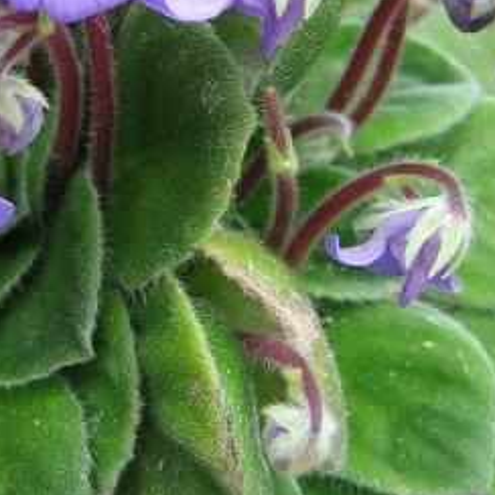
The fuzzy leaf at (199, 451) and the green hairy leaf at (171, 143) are 46 mm apart.
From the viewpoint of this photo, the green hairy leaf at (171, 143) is 341 mm away.
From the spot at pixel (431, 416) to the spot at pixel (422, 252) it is 39 mm.
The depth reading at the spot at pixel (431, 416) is 347 mm.
